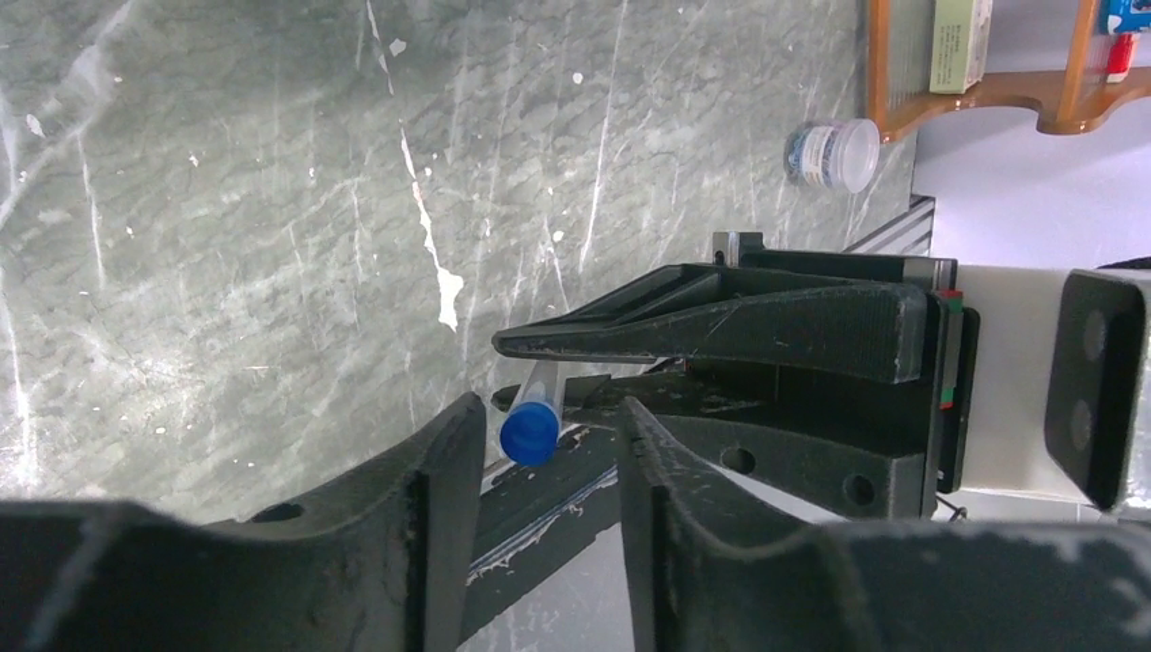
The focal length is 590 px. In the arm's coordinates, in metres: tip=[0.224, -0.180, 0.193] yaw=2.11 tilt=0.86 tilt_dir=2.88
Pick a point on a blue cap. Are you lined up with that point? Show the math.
Blue cap: pixel (530, 432)
Spot straight below the gripper: (547, 397)
Error right in the image ≈ -0.016 m
Error up in the image ≈ 0.002 m
Image right, in the arm's axes = (cos(yaw), sin(yaw)) = (cos(2.11), sin(2.11)) = (-0.513, 0.858)
Image up, in the arm's axes = (-sin(yaw), cos(yaw)) = (-0.858, -0.513)
Move = error right · image right + error up · image up = -0.016 · (-0.513, 0.858) + 0.002 · (-0.858, -0.513) = (0.006, -0.015) m
New position = tip + move = (0.224, -0.180) + (0.006, -0.015) = (0.230, -0.195) m
Length of the move = √(0.006² + (-0.015)²) = 0.016 m
Lined up (within 0.02 m)? 0.016 < 0.02, so yes
